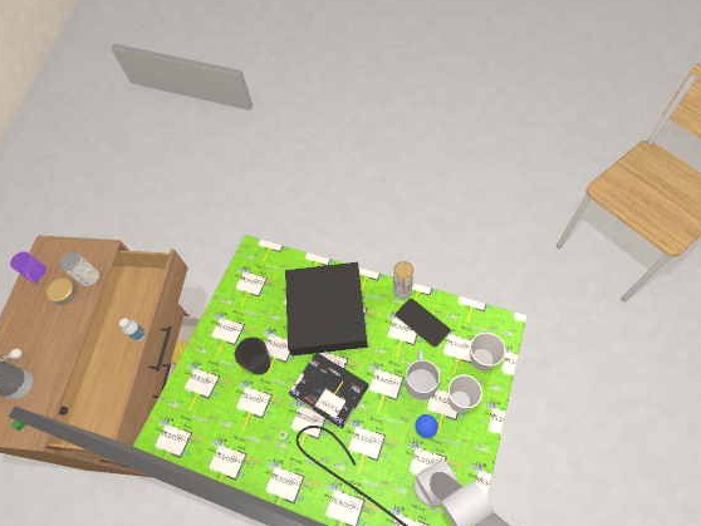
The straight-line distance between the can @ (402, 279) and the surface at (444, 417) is 0.37 m.
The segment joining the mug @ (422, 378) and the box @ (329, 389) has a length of 0.25 m.
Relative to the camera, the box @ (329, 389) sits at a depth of 1.27 m.
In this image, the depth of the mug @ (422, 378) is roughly 1.29 m.
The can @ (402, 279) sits 1.30 m from the camera.
